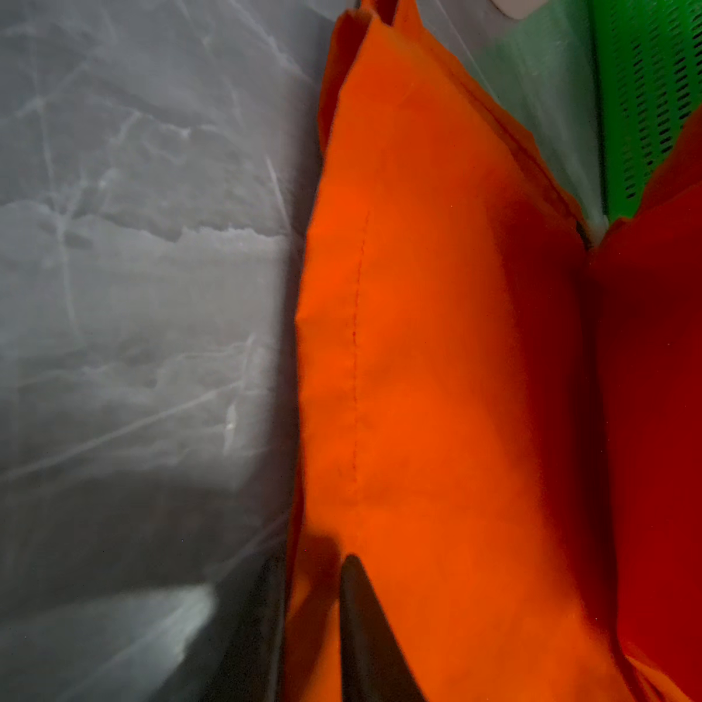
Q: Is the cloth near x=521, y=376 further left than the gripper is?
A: no
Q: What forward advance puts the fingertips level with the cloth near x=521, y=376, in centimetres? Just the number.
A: 6.9
